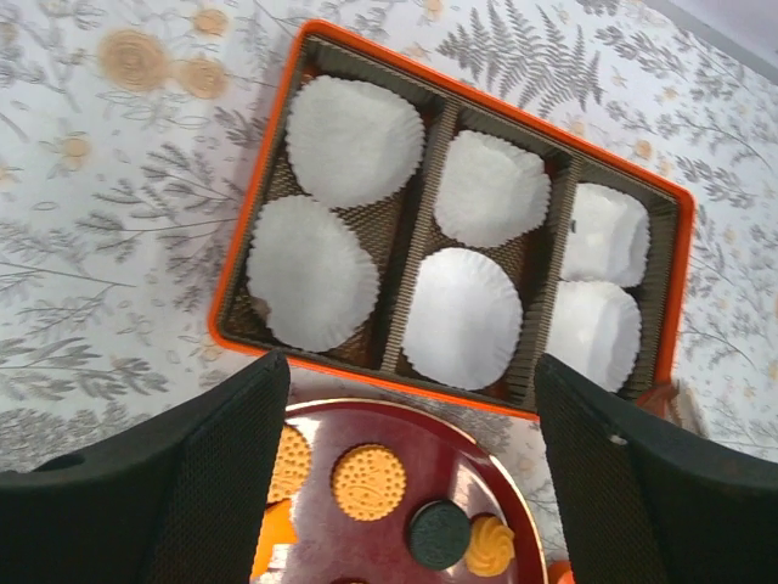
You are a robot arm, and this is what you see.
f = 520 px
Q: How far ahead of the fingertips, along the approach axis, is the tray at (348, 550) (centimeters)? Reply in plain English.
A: Measured along the approach axis, the fingertips are short of the tray at (348, 550) by 1 cm.
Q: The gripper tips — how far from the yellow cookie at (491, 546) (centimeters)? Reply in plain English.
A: The distance from the fingertips to the yellow cookie at (491, 546) is 28 cm.
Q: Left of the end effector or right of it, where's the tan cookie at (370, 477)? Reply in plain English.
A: Aligning the TCP with the tan cookie at (370, 477) requires a shift to the left.
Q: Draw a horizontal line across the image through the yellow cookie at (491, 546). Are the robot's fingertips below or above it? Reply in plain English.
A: In the image, the robot's fingertips are above the yellow cookie at (491, 546).
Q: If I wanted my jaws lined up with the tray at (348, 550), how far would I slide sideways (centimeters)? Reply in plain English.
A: I need to move sideways to line up with the tray at (348, 550), and the move is 5 cm to the left.
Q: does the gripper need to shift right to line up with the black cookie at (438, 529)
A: yes
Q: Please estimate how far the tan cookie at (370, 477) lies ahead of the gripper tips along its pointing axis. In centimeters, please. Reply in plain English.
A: In the pointing direction, the distance still to close between the jaws and the tan cookie at (370, 477) is 5 cm.
